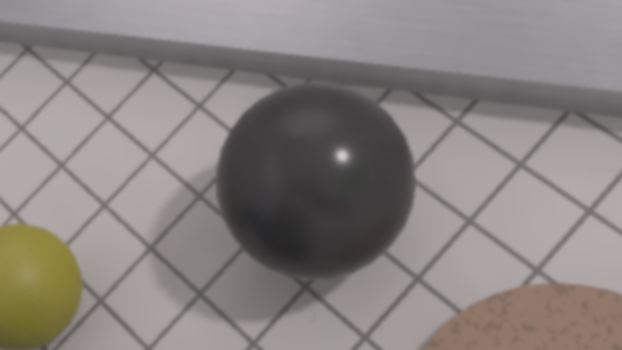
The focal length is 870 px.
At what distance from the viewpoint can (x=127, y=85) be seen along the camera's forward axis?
30.7cm

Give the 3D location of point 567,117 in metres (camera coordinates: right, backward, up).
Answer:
(0.077, -0.280, 0.018)

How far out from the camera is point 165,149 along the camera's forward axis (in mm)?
295

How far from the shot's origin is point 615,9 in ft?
0.948

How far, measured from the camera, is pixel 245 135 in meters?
0.235

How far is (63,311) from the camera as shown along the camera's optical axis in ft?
0.827

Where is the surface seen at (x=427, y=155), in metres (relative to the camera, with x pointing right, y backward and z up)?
(0.036, -0.281, 0.006)

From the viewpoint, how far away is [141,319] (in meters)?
0.273

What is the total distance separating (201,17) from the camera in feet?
1.017

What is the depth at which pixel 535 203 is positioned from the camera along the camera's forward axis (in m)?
0.271
